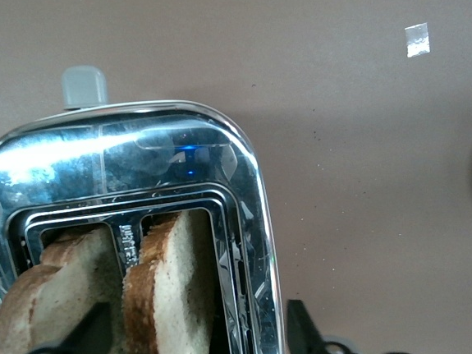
### To line the hand up with the slice seen at (x=167, y=289), how far left or right, and how far up or down (millimetres)?
left 15 / up 17

### Am I to the right of the toaster, meaning I should slide left? Write 1 for yes and 0 for no.
1

### vertical distance from gripper axis to the toaster (tool frame) (millimetres)?
up 74

